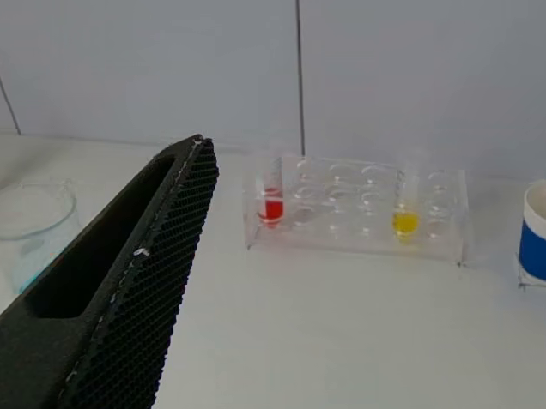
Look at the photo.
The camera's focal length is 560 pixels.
Estimate how far from the lens pixel 329,263 is. [m] Leave out the unit. 0.591
is pixel 492,201 nearer to camera compared to pixel 227,330
Reply YES or NO. NO
How far from the camera would you say pixel 454,39 is? [m] Leave out the unit. 0.596
